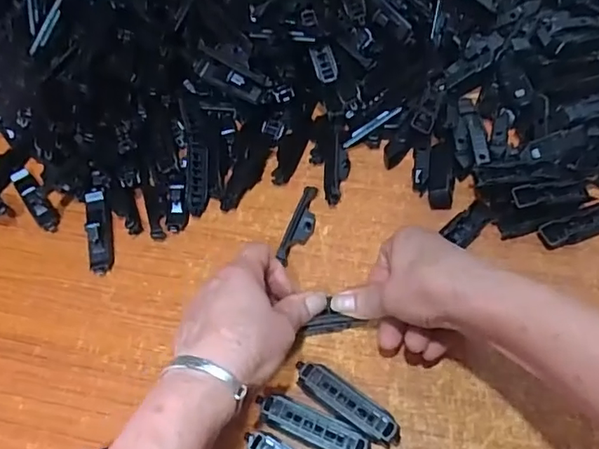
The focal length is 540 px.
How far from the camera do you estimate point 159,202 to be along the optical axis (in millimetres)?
484

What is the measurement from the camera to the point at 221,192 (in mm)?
491

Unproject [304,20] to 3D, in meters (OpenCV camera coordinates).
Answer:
(0.004, -0.191, 0.506)

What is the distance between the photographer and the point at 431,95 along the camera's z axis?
511mm

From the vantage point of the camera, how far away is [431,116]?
0.49 meters

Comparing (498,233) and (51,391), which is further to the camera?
(498,233)

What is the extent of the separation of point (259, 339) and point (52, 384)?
18.7 cm

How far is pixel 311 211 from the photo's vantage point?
478 millimetres

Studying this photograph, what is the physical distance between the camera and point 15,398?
406 mm

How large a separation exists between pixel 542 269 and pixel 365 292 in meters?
0.15

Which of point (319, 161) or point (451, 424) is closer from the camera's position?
point (451, 424)

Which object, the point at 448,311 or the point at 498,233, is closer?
the point at 448,311

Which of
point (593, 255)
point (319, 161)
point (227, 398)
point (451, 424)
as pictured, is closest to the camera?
point (227, 398)

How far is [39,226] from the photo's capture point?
486 millimetres

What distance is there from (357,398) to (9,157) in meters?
0.40

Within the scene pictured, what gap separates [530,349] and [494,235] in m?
0.18

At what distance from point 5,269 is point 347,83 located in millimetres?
345

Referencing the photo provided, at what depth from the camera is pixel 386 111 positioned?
19.69 inches

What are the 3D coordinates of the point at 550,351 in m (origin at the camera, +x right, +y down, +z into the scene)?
(0.128, 0.065, 0.275)

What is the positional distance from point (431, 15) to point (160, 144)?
0.29 metres

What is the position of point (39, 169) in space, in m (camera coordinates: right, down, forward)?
(-0.250, -0.053, 0.521)

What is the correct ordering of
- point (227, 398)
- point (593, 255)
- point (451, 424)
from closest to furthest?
1. point (227, 398)
2. point (451, 424)
3. point (593, 255)

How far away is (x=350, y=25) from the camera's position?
1.666ft
